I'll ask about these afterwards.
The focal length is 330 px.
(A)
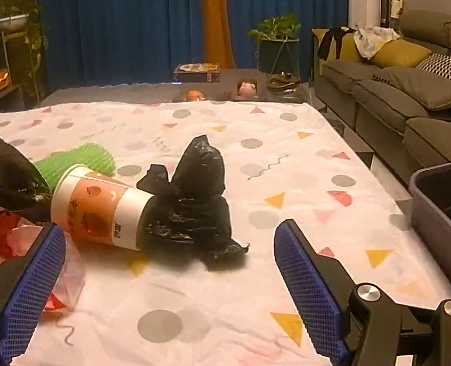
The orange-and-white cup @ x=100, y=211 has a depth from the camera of 10.3in.
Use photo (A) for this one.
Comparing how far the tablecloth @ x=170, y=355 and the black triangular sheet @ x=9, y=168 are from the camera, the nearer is the tablecloth.
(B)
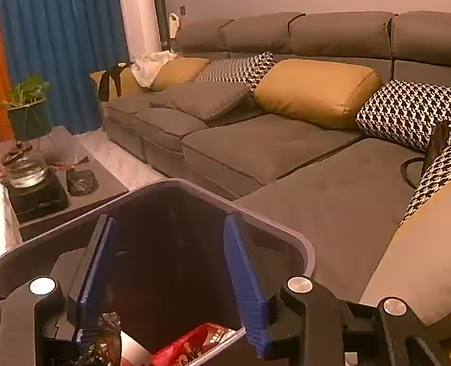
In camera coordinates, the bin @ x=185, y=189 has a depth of 13.3in.
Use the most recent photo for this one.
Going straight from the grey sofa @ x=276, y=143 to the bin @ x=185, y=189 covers 41.2in.
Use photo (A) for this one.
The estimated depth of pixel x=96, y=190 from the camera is 10.5in.
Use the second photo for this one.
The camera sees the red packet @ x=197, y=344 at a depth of 14.1in.
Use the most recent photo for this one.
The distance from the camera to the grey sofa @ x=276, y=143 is 52.7in.
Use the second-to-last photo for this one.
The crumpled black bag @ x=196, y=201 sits 11.3in from the camera.
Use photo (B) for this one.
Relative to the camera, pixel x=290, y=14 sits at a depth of 71.3in.
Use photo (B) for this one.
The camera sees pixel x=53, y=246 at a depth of 12.0in.
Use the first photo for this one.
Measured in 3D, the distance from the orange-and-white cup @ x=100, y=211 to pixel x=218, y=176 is 4.3in.
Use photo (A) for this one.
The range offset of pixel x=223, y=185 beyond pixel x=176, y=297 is 2.2in.
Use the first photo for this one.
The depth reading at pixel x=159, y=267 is 10.9in.
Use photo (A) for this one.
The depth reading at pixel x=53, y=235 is 3.8in.
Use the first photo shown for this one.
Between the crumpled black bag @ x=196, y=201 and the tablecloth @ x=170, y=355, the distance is 5.3in.
